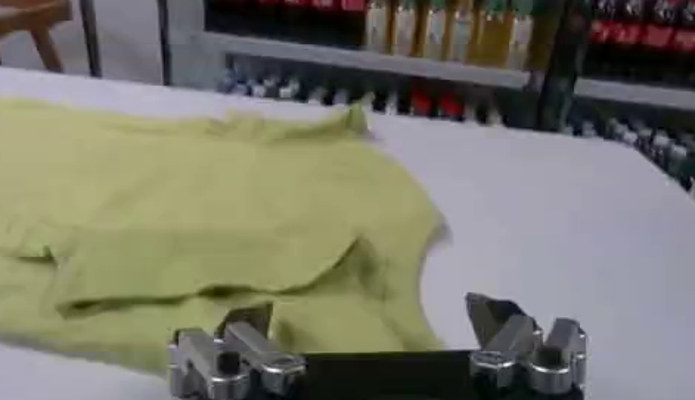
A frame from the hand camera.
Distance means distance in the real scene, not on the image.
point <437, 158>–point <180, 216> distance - 25.2 cm
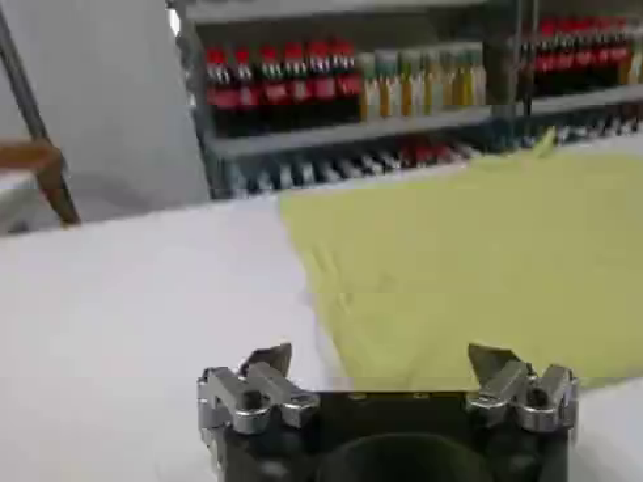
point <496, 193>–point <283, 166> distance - 101.2 cm
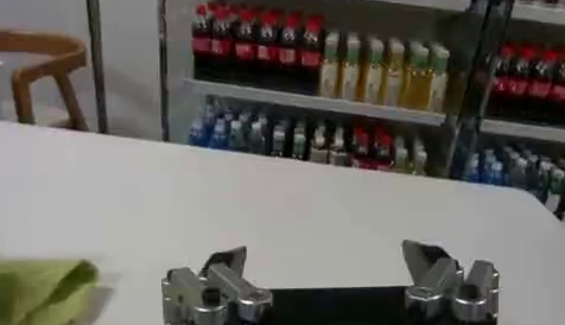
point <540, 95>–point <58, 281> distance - 137.9 cm
